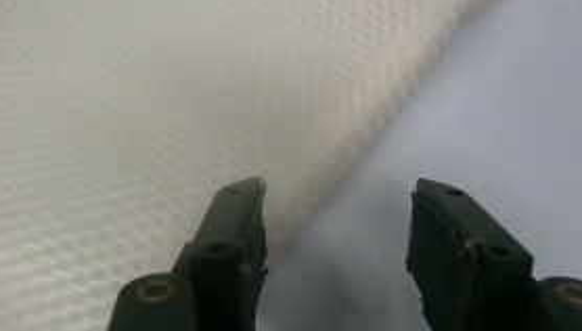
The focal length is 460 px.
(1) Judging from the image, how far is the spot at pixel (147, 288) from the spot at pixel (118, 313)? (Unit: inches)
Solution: 0.3in
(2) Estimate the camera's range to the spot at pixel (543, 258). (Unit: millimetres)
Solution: 126mm
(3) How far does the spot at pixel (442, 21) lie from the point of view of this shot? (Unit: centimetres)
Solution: 16.2cm
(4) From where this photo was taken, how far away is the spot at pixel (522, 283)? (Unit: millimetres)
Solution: 72mm
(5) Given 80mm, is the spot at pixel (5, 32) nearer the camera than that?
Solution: no
